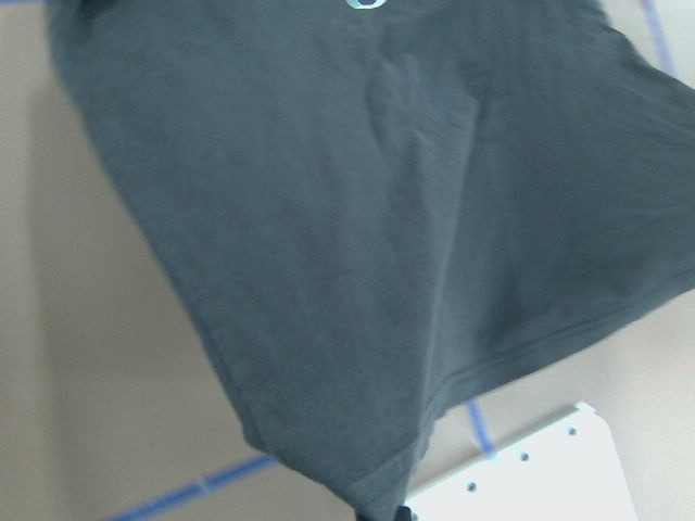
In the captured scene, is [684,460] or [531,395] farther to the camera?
[684,460]

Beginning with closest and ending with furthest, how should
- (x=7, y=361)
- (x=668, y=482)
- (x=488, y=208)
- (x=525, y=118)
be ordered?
(x=7, y=361)
(x=488, y=208)
(x=525, y=118)
(x=668, y=482)

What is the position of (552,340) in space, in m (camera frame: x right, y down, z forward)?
(0.152, 0.057, 0.376)

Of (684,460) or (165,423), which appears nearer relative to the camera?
(165,423)

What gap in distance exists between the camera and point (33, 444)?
321 mm

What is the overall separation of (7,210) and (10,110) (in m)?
0.07

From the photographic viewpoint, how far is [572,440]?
0.43 metres

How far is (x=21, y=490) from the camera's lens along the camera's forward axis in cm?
31.5

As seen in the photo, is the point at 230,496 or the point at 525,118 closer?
the point at 230,496

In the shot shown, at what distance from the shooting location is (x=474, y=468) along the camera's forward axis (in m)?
0.40

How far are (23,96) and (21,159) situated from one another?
0.150ft

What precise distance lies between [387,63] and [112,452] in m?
0.33

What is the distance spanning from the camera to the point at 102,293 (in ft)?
1.13

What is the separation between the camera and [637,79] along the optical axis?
1.512 feet

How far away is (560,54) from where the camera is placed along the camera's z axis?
1.428 feet

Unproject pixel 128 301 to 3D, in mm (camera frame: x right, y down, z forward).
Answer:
(-151, 26, 348)

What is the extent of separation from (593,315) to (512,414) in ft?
0.34

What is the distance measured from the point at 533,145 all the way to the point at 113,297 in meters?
0.34

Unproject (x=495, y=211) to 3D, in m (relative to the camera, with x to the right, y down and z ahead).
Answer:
(0.113, -0.040, 0.386)

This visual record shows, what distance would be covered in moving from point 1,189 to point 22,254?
4.7 centimetres

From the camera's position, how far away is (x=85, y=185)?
0.35m

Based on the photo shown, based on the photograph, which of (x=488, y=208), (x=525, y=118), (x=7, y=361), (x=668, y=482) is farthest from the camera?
(x=668, y=482)

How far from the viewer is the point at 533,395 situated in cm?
42.3
